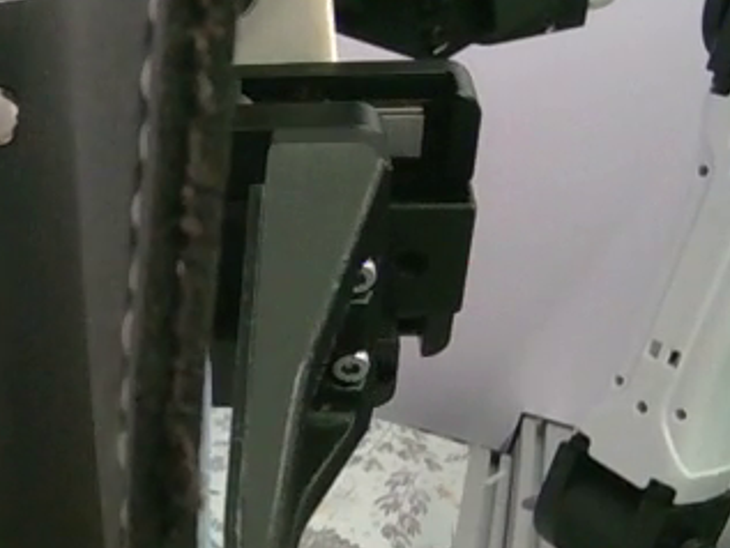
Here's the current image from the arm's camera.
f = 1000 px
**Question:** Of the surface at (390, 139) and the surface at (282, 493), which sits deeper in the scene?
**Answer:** I think the surface at (390, 139).

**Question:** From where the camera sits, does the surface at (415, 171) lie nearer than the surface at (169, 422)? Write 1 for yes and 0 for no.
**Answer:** 0

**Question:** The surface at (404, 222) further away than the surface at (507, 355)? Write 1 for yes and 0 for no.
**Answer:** 0

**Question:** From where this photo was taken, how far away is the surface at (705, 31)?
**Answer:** 491 mm.

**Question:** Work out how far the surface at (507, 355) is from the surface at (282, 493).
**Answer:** approx 758 mm

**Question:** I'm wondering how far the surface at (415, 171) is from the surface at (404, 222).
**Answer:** Somewhere around 10 mm.

